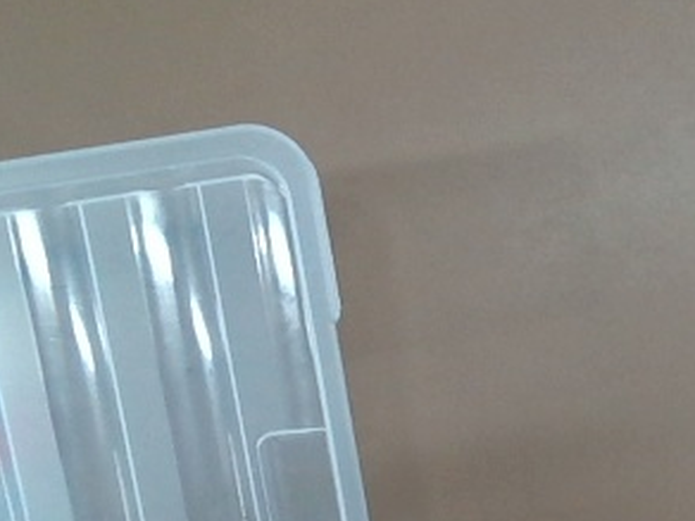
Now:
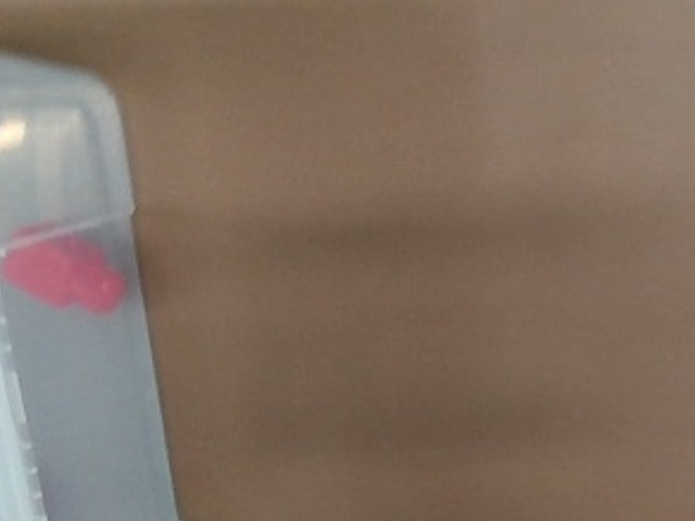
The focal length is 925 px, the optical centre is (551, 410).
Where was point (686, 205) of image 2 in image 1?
[475, 300]
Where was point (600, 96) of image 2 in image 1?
[398, 233]
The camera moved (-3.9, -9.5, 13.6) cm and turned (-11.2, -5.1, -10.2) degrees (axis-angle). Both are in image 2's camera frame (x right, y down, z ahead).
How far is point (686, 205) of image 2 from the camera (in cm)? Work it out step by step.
Match in image 1: (475, 300)
Lens distortion: small
Without the rotation = (475, 300) rotated by (11.2, 5.1, 10.2) degrees = (594, 106)
Parallax in y = 106 - 205 = -99 px
Pixels from centre = 106 - 410 = -304 px
Depth = (focal length · move down - pixels from centre · move ahead) / parallax = (925 · (-9.5) - (-304) · 13.6) / (-99) = (-8787.5 - (-4134.4)) / (-99) = -4653.1 / (-99) = 47.0 cm
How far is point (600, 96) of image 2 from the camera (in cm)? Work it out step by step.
Match in image 1: (398, 233)
Lens distortion: small
Without the rotation = (398, 233) rotated by (11.2, 5.1, 10.2) degrees = (527, 20)
Parallax in y = 20 - 96 = -76 px
Pixels from centre = 20 - 410 = -390 px
Depth = (focal length · move down - pixels from centre · move ahead) / parallax = (925 · (-9.5) - (-390) · 13.6) / (-76) = (-8787.5 - (-5304)) / (-76) = -3483.5 / (-76) = 45.8 cm
